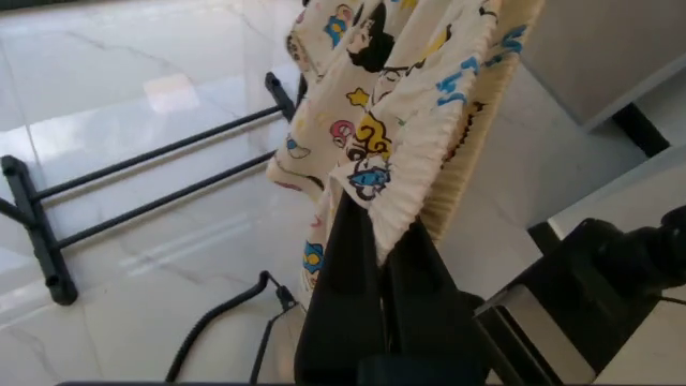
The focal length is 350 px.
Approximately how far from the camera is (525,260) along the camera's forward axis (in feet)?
3.54
